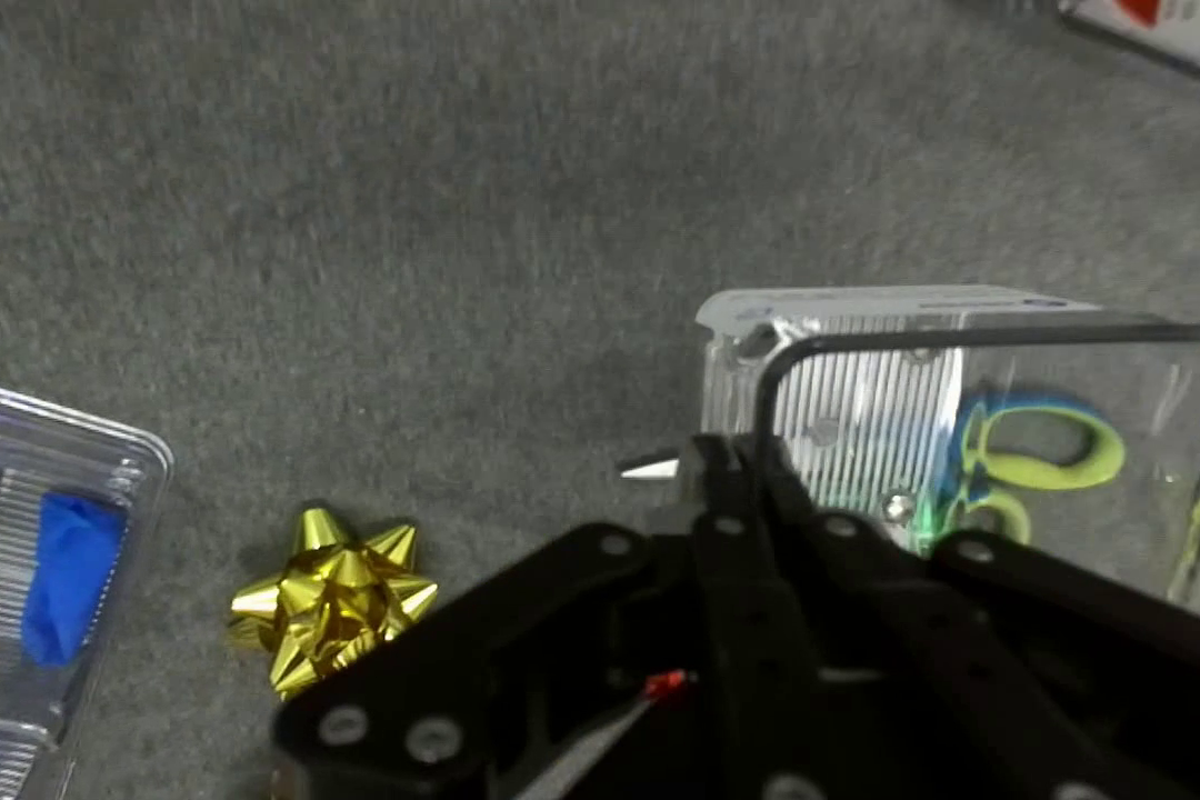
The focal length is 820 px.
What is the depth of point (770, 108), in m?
0.252
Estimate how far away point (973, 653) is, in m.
0.091
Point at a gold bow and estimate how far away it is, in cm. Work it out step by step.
Position in the image: (336, 607)
Edge pixels: (234, 639), (414, 537)
Apparent size = √((414 - 234)² + (639 - 537)²) = 207 px
Real size ≈ 6.8 cm
Distance = focal length × real size / apparent size = 820 × 6.8 / 207 = 26.9 cm
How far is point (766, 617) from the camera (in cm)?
9.7
